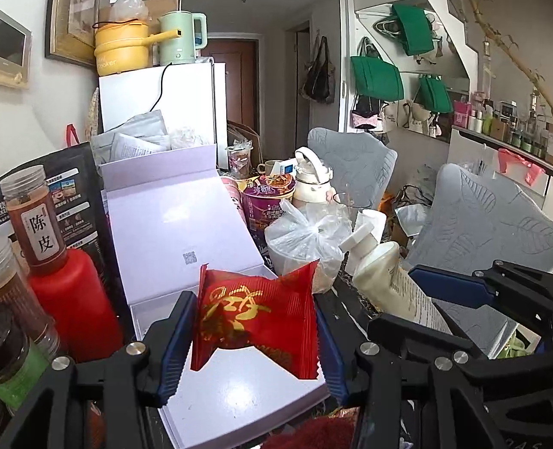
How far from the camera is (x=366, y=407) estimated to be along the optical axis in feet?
0.175

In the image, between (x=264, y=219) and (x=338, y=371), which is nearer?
(x=338, y=371)

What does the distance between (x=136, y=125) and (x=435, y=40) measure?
2.807m

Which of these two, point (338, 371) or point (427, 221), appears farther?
point (427, 221)

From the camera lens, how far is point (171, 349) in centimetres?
7.2

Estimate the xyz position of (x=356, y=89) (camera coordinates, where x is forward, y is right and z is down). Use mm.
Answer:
(1783, 634, -1029)

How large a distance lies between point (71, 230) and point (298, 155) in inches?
20.01

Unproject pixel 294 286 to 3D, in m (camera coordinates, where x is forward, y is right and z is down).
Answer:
(0.105, 0.008, 0.025)

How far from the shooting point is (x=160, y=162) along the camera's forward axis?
1.442 ft

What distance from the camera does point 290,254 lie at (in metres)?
0.403

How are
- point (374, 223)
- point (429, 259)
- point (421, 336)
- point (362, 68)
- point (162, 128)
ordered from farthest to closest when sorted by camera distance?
1. point (362, 68)
2. point (429, 259)
3. point (162, 128)
4. point (374, 223)
5. point (421, 336)

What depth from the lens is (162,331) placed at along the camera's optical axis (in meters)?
0.080

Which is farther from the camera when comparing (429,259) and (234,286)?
(429,259)

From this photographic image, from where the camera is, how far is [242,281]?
3.99 inches

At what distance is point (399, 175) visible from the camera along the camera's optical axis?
222.8 cm

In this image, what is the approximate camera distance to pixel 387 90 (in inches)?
66.04

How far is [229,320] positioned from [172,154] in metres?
0.428

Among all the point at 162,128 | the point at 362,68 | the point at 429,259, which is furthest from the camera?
the point at 362,68

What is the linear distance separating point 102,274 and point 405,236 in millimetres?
1838

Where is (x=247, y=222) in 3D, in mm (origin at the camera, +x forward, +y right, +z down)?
(627, -70, -6)

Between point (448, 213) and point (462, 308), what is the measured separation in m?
0.254

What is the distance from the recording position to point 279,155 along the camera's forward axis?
362.0 centimetres

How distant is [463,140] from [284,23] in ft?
8.159
